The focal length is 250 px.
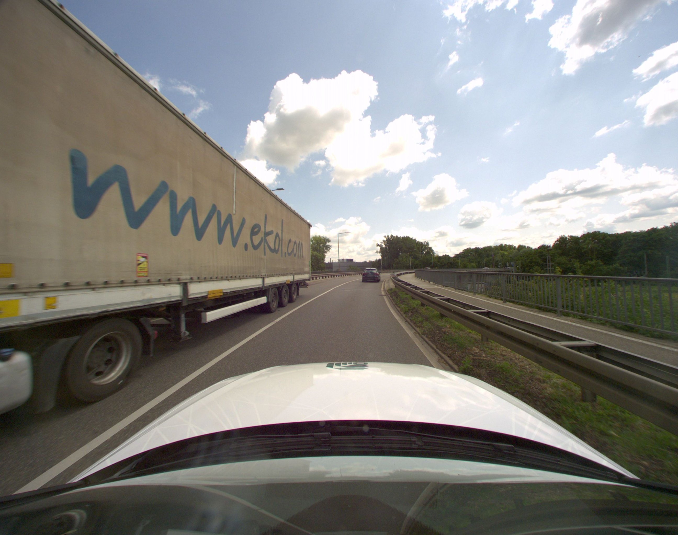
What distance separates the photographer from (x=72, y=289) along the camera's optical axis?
8.54 ft

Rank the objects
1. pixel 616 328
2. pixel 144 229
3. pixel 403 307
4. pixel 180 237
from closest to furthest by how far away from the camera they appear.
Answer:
pixel 144 229
pixel 180 237
pixel 616 328
pixel 403 307

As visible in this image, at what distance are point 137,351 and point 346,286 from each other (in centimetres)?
1779

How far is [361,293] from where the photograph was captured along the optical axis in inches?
607

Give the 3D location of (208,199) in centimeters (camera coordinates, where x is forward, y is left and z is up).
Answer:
(495, 264, 128)

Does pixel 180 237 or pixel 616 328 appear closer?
pixel 180 237

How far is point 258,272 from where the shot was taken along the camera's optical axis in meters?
7.14

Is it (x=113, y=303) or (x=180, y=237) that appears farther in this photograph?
(x=180, y=237)

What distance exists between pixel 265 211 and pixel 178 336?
434 cm

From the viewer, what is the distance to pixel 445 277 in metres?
15.2

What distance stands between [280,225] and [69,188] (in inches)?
264

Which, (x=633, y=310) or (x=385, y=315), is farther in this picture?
(x=385, y=315)

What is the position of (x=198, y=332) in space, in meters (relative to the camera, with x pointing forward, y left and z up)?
(5.24, 3.00, -1.35)

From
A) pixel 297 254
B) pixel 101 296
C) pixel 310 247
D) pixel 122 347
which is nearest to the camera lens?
pixel 101 296

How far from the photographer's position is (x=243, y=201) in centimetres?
648

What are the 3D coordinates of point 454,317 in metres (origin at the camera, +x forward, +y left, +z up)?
(4.97, -2.17, -1.00)

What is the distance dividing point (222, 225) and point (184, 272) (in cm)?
152

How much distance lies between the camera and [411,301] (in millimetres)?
9412

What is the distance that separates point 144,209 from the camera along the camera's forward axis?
11.5 ft

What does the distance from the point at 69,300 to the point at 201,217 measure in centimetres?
249

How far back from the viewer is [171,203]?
399cm

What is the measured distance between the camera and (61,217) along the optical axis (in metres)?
2.50

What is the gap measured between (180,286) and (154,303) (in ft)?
1.81
